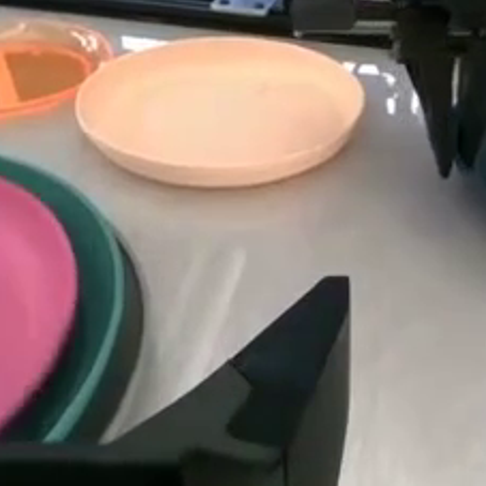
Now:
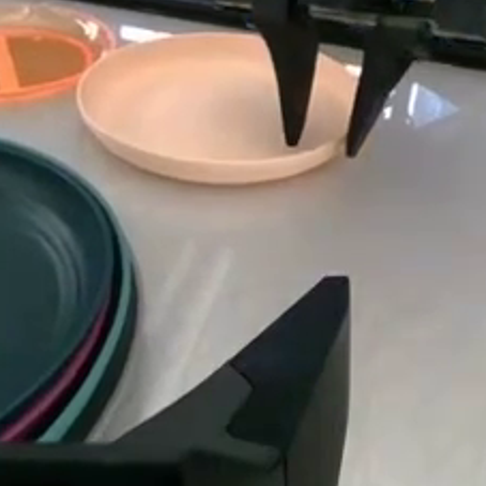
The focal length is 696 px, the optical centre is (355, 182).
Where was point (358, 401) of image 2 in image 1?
[367, 396]
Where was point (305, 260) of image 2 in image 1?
[309, 258]
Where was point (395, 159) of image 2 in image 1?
[397, 154]
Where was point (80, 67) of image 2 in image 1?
[79, 79]
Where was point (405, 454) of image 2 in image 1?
[416, 447]
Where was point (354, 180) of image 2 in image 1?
[355, 177]
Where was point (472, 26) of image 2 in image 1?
moved
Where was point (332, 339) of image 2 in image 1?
on the gripper
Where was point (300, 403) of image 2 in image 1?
on the gripper
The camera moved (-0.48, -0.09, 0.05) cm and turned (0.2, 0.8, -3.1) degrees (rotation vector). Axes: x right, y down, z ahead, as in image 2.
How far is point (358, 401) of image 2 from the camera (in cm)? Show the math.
Match in image 1: (367, 396)
Lens distortion: small
With the camera's turn undone = (367, 396) rotated by (-0.2, -0.8, 3.1) degrees = (346, 399)
Parallax in x = 346 - 358 = -12 px
Pixels from centre = 346 - 355 = -9 px
Depth = (focal length * move right - pixels from centre * move ahead) / parallax = (696 * (-0.48) - (-9) * 0.05) / (-12) = (-334.08 - (-0.45)) / (-12) = -333.63 / (-12) = 27.8 cm
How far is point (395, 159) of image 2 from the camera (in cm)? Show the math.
Match in image 1: (397, 154)
Lens distortion: small
With the camera's turn undone = (397, 154) rotated by (-0.2, -0.8, 3.1) degrees = (389, 158)
Parallax in x = 389 - 395 = -6 px, too small to triangulate
Depth by eye ~ 44.8 cm
